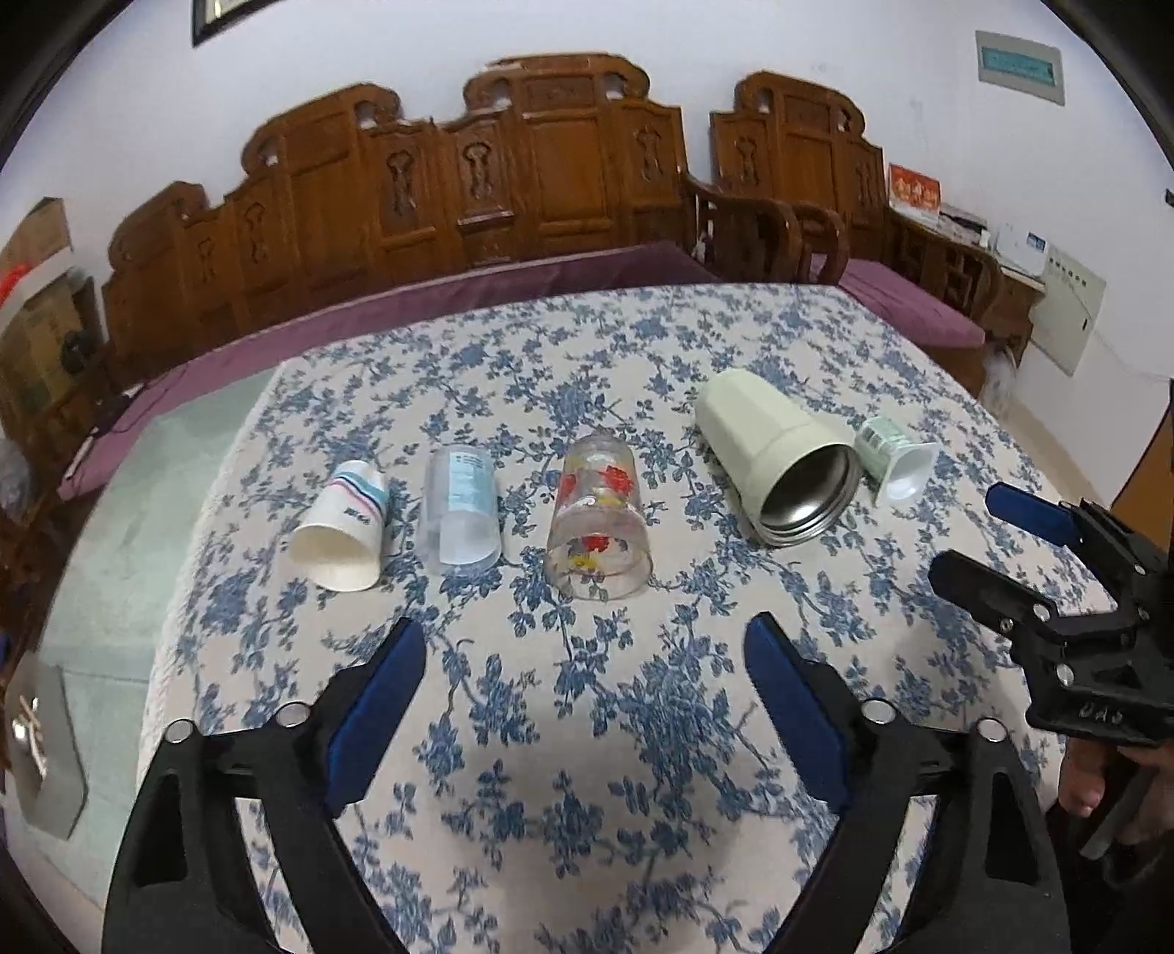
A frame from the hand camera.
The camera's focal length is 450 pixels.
With zero at the image's left edge, would a horizontal ruler reading at the small white yogurt cup at pixel [897, 457] exceed one at the striped paper cup at pixel [344, 525]?
=> yes
Counting objects from the left edge of the photo, would the small white yogurt cup at pixel [897, 457] be counted before the striped paper cup at pixel [344, 525]?
=> no
